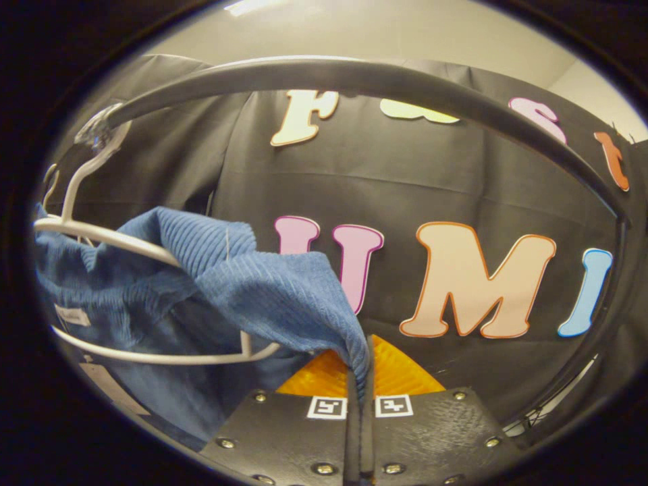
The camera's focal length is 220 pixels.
The spot at pixel (216, 293) and the spot at pixel (283, 232): which one is nearer to the camera? That's the spot at pixel (216, 293).
what is distance of the spot at pixel (427, 184) to the camera
Use centimetres. Roughly 41.6 cm.
Which is closest to the camera between the spot at pixel (453, 345) and the spot at pixel (308, 129)? The spot at pixel (453, 345) is nearer the lens.
Figure out whether the spot at pixel (302, 185) or the spot at pixel (372, 314) is nearer the camera. The spot at pixel (372, 314), it seems.
In three-dimensional space, how far apart are the spot at pixel (216, 293) and the spot at pixel (283, 232) in centimetres? It's about 47.6 cm.
How long would a straight line from the spot at pixel (427, 184) to the spot at pixel (372, 314) be in centimetres? Around 36.0 cm.
